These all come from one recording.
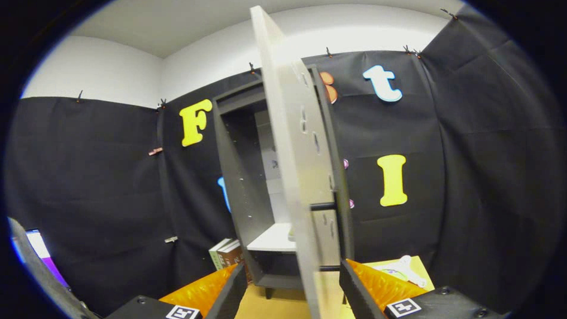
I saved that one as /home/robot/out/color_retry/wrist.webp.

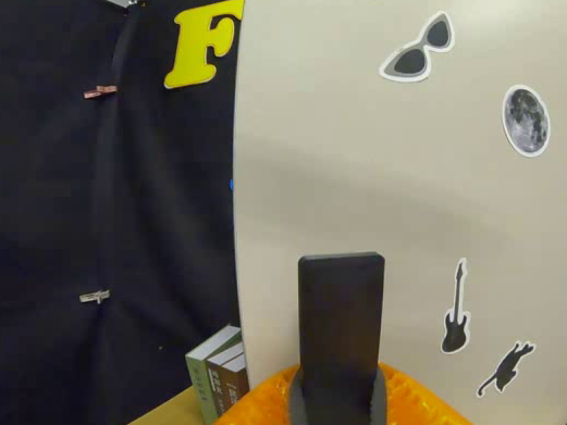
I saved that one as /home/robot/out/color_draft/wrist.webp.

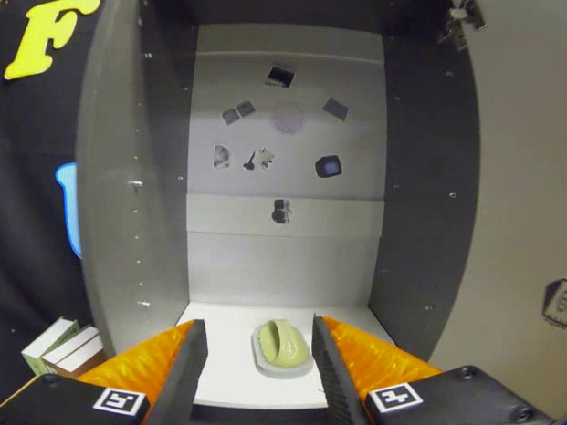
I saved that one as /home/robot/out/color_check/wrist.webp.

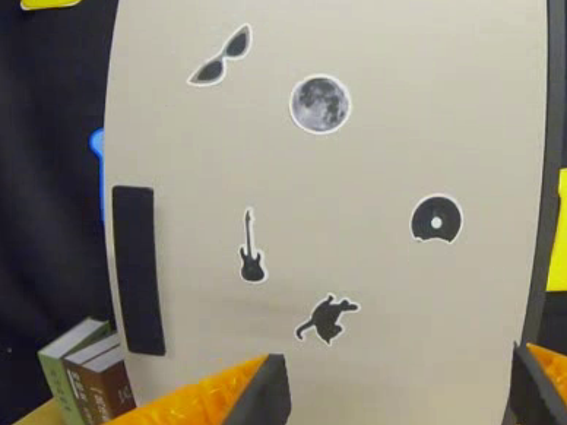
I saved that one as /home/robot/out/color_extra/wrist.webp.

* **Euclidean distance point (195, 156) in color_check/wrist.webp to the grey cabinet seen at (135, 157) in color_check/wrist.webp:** 230 mm.
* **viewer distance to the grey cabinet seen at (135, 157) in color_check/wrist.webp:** 264 mm.
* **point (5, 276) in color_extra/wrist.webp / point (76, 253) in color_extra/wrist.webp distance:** 195 mm.
